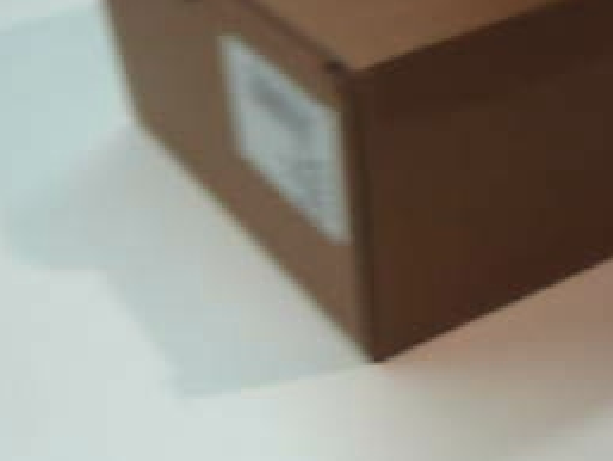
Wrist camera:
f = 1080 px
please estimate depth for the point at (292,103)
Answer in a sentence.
The depth is 28.3 cm.

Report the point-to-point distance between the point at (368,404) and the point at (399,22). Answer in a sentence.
It's about 10.0 cm.

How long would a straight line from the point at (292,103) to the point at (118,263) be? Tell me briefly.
roughly 9.9 cm

